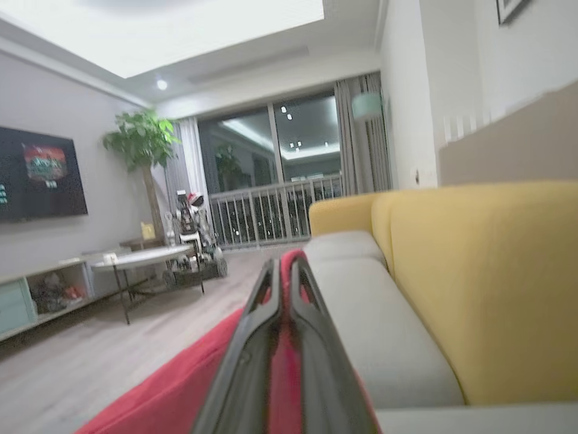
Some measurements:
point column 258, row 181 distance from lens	4.39 meters
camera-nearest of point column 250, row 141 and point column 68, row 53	point column 68, row 53
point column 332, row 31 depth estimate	3.24 meters
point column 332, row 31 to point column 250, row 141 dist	1.76 meters
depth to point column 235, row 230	4.45 meters
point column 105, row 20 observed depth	2.55 meters
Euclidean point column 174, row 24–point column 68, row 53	1.04 meters
